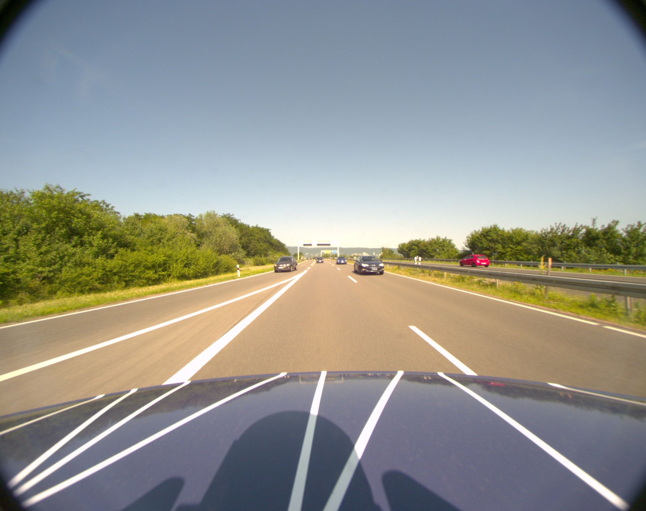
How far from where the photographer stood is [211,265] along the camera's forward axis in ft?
81.3

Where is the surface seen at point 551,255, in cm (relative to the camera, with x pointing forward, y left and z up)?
(2549, -2549, 34)

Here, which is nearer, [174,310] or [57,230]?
[174,310]

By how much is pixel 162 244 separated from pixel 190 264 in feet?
10.3

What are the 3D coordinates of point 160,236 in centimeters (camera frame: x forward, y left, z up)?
(2093, 1515, 199)

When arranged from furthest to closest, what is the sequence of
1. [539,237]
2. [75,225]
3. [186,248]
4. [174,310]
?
[539,237], [186,248], [75,225], [174,310]

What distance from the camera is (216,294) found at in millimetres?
11165

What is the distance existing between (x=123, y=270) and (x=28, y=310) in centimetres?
586

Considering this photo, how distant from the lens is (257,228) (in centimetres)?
7492

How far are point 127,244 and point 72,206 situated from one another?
437 cm

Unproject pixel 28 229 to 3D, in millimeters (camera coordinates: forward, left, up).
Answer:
(12056, 15733, 1487)

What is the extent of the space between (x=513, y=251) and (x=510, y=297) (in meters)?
28.6

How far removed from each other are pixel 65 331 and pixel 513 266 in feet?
123

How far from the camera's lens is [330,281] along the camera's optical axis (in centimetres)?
1464

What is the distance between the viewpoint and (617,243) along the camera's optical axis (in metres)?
22.2

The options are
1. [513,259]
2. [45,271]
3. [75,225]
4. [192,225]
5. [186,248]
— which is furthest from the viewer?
[192,225]

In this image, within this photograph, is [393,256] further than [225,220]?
Yes

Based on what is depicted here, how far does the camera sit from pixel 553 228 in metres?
25.3

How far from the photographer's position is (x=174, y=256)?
64.7 ft

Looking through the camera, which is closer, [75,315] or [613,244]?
[75,315]

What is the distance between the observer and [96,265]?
44.8 ft

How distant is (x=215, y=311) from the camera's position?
735 cm

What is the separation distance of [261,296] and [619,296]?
10.6 metres
